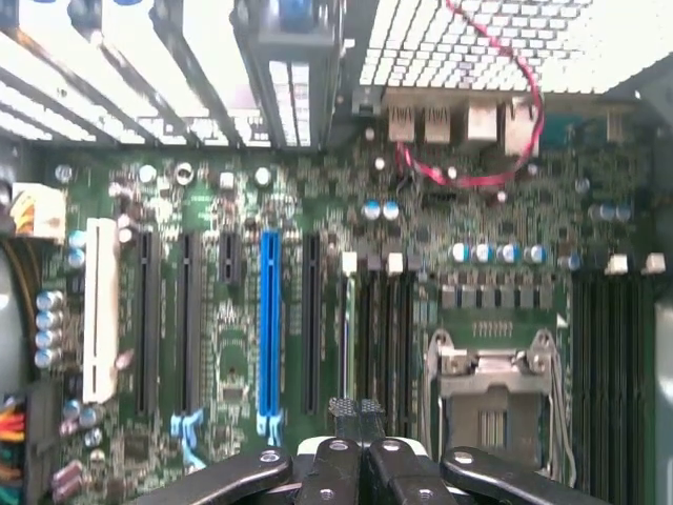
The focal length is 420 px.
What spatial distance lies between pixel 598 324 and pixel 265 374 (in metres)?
0.18

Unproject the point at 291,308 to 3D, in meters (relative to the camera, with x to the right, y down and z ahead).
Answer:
(-0.023, 0.027, 0.214)

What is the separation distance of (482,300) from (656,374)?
10.9cm

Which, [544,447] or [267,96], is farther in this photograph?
[544,447]

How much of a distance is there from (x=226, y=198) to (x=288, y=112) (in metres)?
0.07

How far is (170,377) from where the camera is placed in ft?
0.69

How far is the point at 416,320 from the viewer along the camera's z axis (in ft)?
0.71

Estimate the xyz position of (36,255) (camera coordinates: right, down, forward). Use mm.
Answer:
(-149, -1, 204)

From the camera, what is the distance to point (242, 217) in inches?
8.43

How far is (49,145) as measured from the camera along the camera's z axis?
8.12 inches

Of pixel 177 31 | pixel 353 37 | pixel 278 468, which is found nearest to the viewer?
pixel 278 468

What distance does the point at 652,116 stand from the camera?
0.688ft

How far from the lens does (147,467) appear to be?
208 millimetres

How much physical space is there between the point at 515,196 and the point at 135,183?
0.656 ft

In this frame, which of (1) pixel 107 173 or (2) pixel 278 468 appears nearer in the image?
(2) pixel 278 468

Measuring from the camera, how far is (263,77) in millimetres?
128

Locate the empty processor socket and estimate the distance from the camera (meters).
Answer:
(494, 392), 0.215 meters

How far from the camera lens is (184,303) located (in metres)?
0.20
